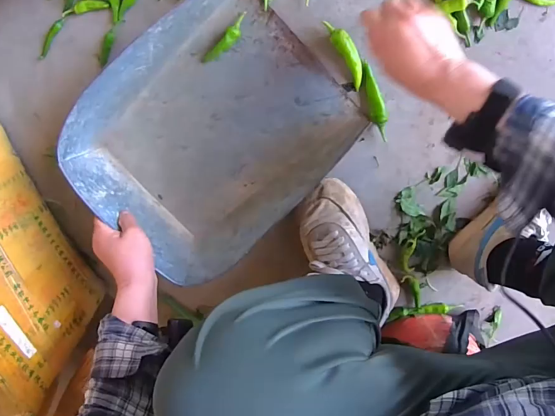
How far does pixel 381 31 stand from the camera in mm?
344

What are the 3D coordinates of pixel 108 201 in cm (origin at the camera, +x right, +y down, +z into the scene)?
(-22.1, -0.6, 47.0)

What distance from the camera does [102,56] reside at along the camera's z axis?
1.574ft

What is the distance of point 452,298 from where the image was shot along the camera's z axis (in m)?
0.613

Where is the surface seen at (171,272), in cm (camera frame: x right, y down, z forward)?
(-13.8, 8.3, 48.1)

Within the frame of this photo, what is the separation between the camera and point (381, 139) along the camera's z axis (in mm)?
508

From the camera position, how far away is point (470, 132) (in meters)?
0.316

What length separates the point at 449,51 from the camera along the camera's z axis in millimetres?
318

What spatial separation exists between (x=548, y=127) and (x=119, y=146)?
21.35 inches

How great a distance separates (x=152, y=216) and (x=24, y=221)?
22.8 centimetres

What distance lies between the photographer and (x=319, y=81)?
47.5 centimetres

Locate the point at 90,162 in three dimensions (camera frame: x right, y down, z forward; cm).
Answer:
(-26.0, -5.9, 48.5)

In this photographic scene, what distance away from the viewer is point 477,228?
52.6 cm

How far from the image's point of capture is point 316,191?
1.688 ft

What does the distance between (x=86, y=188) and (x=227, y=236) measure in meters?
0.201

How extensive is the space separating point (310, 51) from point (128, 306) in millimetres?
375
